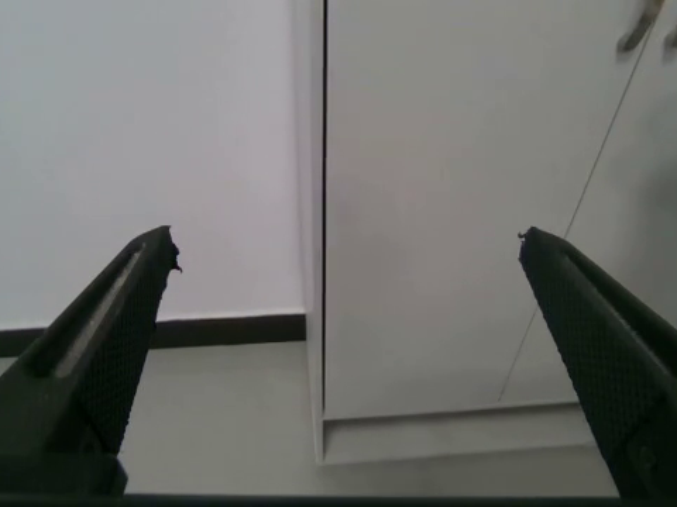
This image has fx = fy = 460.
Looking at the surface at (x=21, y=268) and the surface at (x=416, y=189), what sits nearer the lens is the surface at (x=416, y=189).
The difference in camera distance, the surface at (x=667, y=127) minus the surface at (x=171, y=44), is -158 millimetres.
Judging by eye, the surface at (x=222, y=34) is 610 millimetres from the camera.
